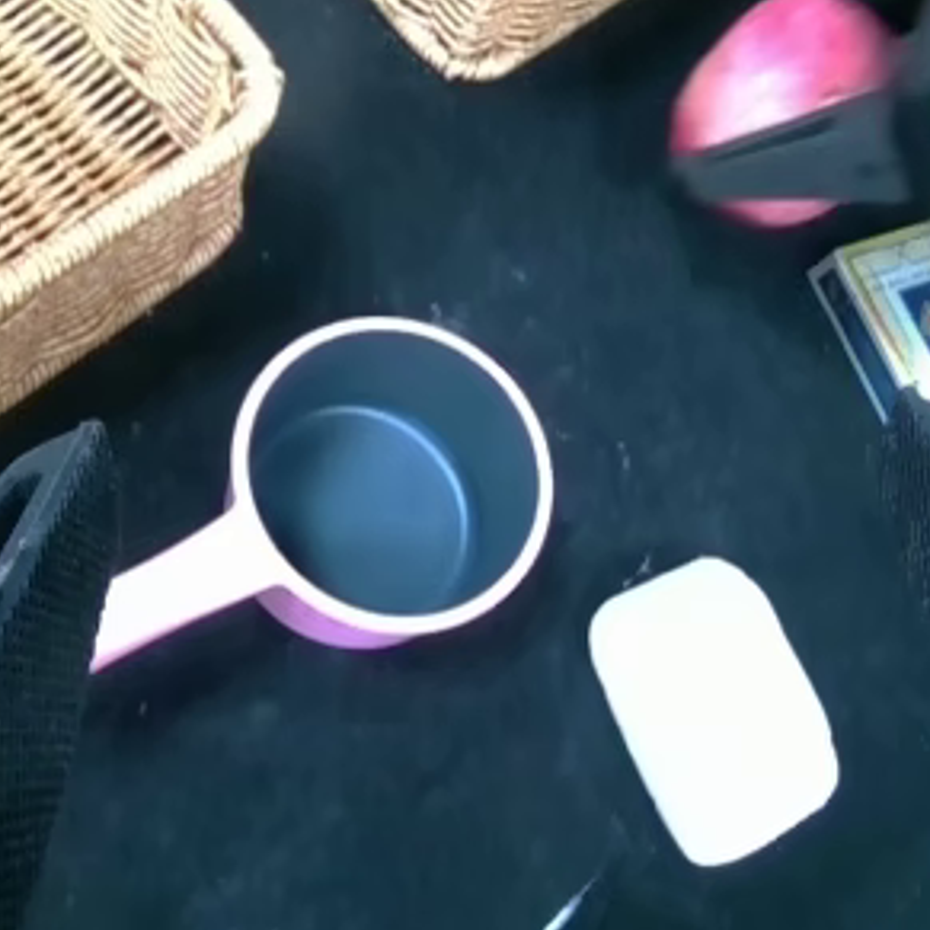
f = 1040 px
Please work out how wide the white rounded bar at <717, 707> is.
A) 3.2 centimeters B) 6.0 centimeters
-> B
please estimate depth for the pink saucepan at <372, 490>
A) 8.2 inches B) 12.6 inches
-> B
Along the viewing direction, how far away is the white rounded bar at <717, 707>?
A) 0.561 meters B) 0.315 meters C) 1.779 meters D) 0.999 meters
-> B
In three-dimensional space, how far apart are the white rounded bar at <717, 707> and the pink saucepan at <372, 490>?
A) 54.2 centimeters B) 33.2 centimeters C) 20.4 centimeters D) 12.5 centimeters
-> D
